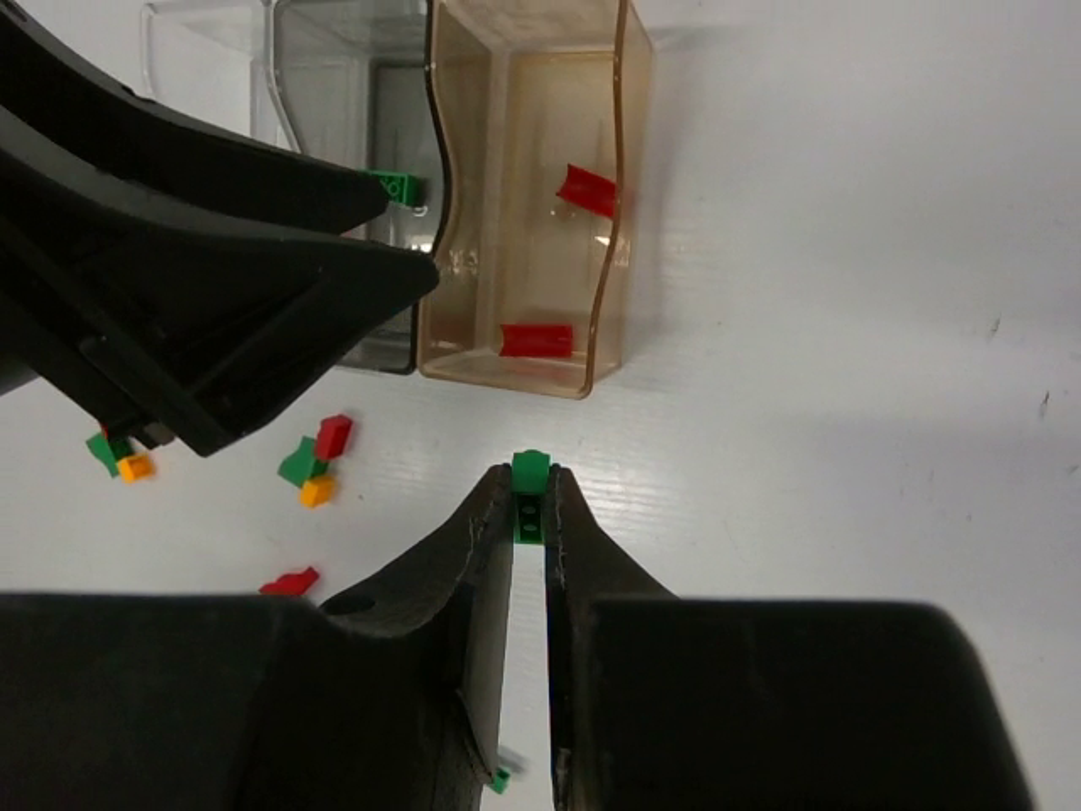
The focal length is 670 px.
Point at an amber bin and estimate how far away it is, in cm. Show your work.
Pixel: (537, 80)
Endpoints: (449, 193), (634, 200)
Span in pixels = sqrt((634 - 449)^2 + (200 - 193)^2) = 185 px
True span ≈ 8.6 cm
Depth = focal length * true span / span in pixels = 670 * 8.6 / 185 = 31.1 cm
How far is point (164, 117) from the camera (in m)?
0.195
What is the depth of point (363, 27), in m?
0.307
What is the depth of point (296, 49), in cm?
30.7
